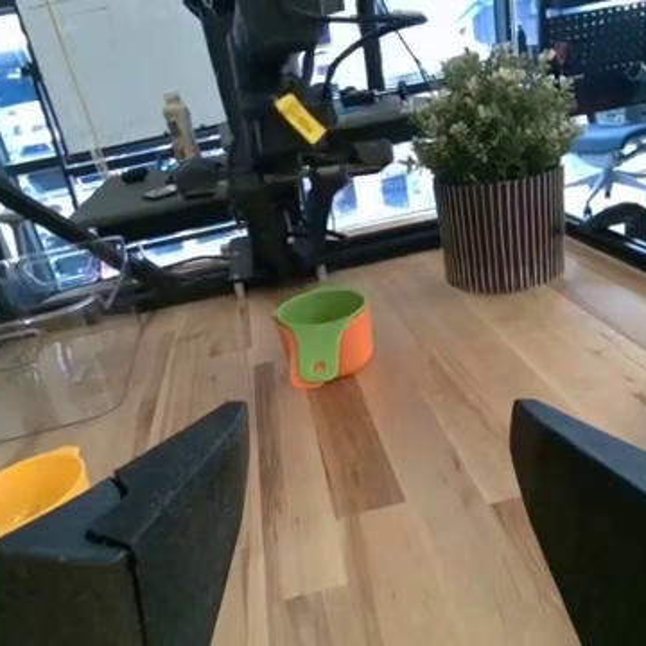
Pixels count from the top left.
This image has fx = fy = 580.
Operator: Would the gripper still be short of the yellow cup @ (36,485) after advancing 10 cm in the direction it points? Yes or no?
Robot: Yes
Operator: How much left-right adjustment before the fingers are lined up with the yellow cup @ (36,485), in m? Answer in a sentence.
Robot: Relative to the jaws, the side-to-side position of the yellow cup @ (36,485) is 0.206 m to the left.
